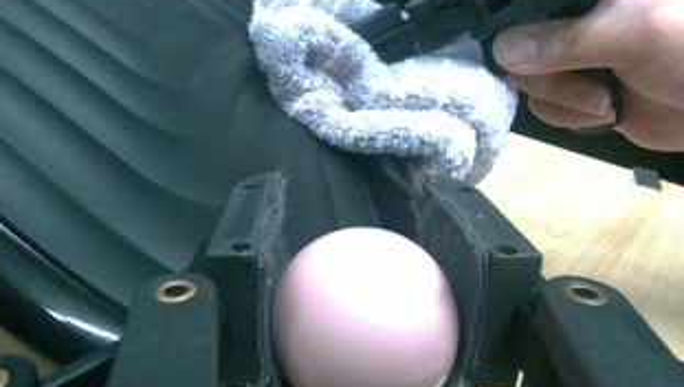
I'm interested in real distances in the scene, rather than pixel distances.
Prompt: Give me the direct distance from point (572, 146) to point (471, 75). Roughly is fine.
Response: ~41 centimeters

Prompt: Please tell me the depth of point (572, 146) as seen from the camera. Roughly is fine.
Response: ~56 centimeters

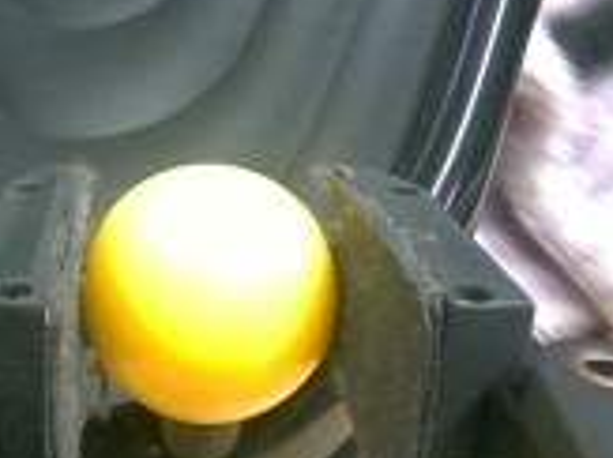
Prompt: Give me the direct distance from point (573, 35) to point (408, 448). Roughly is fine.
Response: ~22 centimeters

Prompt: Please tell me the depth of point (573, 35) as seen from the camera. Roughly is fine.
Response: ~27 centimeters

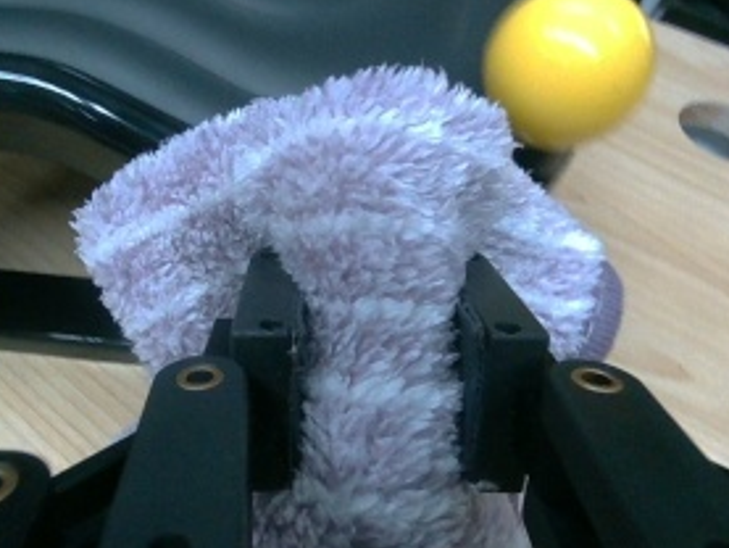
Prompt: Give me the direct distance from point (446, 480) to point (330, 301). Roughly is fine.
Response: ~3 centimeters

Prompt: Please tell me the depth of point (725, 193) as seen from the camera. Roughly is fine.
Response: ~30 centimeters

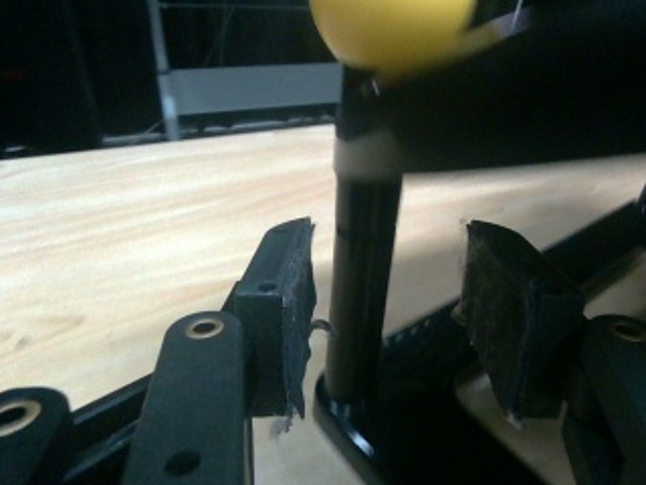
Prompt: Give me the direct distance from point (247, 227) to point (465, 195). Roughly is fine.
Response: ~15 centimeters

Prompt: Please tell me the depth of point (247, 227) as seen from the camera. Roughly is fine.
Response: ~26 centimeters

